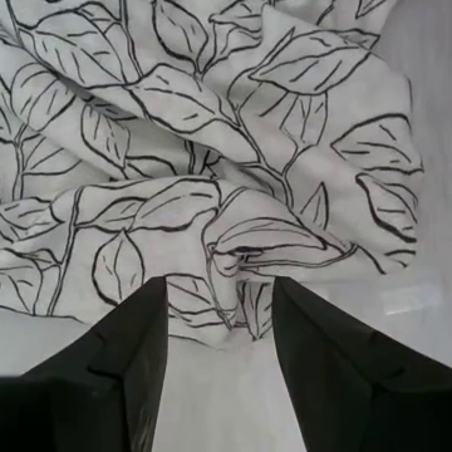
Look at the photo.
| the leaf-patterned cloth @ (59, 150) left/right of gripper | left |
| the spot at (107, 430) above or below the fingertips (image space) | below |
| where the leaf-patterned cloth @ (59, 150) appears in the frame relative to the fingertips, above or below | above |
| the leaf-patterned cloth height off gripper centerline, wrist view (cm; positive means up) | +1.6 |
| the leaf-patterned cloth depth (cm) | 22.9 |
